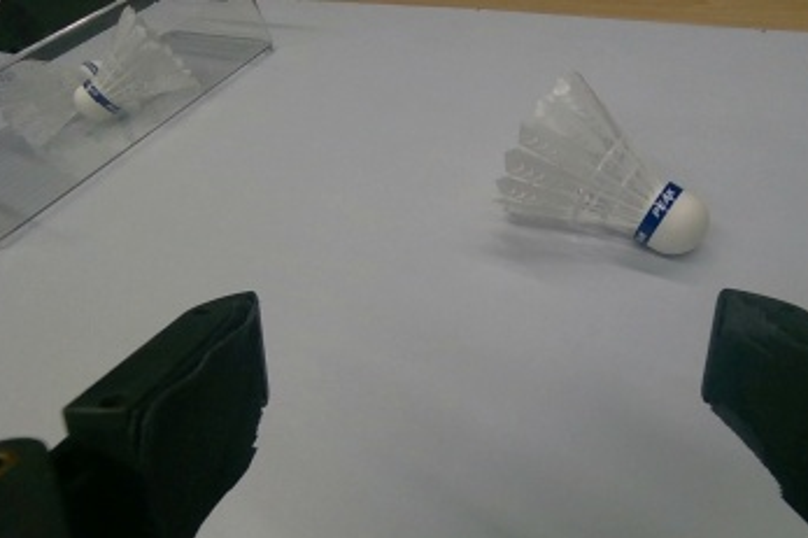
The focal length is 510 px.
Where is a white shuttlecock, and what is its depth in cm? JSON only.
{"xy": [143, 73], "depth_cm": 36.0}
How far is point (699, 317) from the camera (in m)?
0.186
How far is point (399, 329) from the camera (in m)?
0.206
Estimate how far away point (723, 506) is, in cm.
14.5
